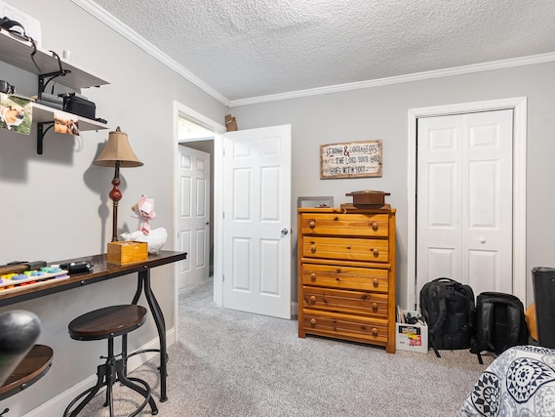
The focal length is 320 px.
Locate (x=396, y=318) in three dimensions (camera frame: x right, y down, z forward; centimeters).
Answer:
(104, 96, 276)

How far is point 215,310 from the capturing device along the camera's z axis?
139 inches

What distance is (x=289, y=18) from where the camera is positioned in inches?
84.8

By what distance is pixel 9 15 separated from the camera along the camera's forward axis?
4.99 feet

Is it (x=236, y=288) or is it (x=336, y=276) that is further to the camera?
(x=236, y=288)

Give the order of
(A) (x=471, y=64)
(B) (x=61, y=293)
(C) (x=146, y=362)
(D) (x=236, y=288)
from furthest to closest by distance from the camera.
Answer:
(D) (x=236, y=288) → (A) (x=471, y=64) → (C) (x=146, y=362) → (B) (x=61, y=293)

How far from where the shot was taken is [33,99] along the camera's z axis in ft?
4.84

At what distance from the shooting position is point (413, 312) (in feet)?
9.47

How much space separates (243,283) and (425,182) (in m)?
2.17

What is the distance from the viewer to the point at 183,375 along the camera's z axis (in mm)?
2231

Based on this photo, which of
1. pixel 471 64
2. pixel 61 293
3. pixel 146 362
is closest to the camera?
pixel 61 293

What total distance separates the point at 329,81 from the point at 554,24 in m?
1.72

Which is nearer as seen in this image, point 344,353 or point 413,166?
point 344,353

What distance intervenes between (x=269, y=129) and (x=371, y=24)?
56.4 inches

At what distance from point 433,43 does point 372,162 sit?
112 cm

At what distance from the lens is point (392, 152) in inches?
124

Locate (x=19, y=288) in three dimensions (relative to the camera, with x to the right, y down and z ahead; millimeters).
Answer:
(-1044, 323, 1261)

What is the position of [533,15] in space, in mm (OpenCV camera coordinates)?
(1720, -1299, 2149)

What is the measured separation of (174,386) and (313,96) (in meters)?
2.95

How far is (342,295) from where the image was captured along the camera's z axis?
9.01 feet

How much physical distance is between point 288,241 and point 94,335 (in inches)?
82.1

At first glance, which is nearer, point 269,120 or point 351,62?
point 351,62

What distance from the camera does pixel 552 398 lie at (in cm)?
95
